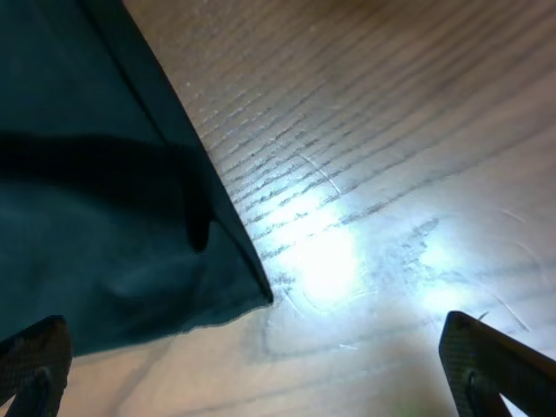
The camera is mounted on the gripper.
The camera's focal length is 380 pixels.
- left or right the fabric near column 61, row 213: left
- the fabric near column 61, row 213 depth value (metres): 0.190
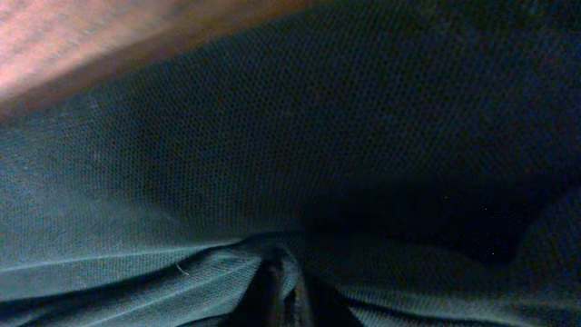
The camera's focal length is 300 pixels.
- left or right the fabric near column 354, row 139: right
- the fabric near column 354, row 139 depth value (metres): 0.068
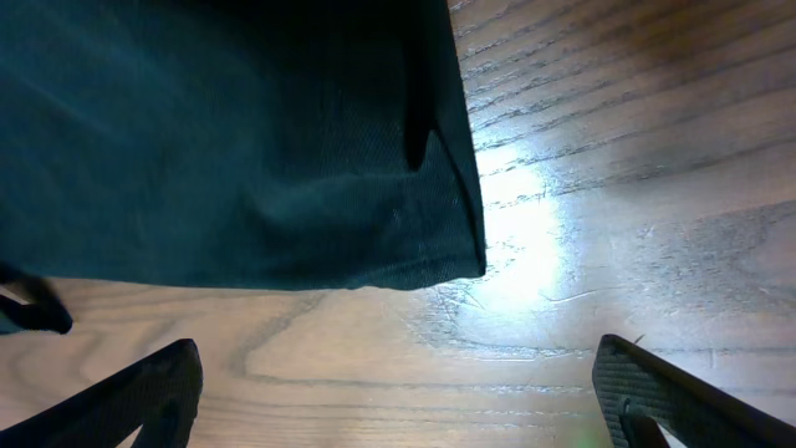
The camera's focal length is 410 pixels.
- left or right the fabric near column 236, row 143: left
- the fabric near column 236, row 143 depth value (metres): 0.143
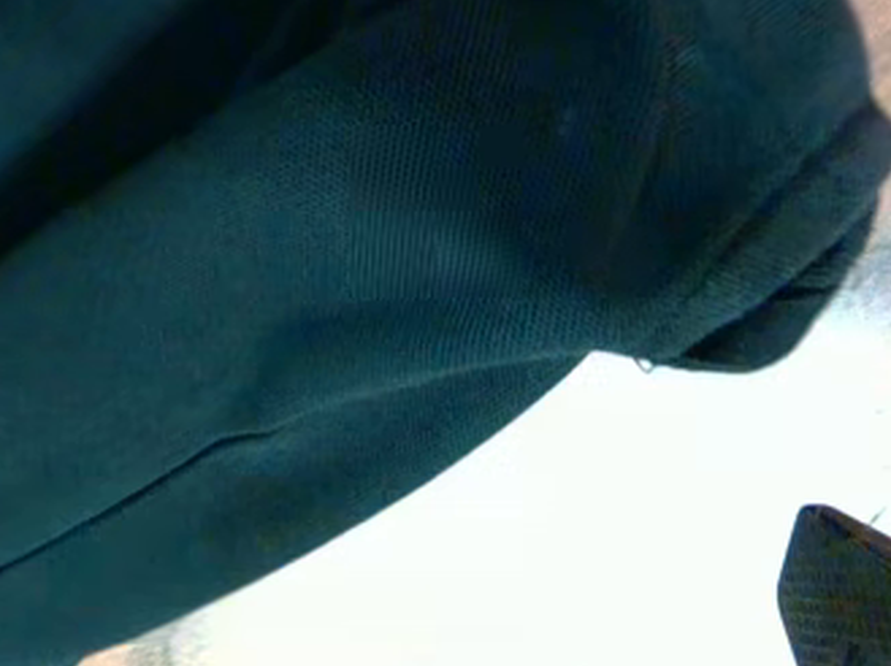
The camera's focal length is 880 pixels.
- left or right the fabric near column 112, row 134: left
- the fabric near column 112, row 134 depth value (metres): 0.160
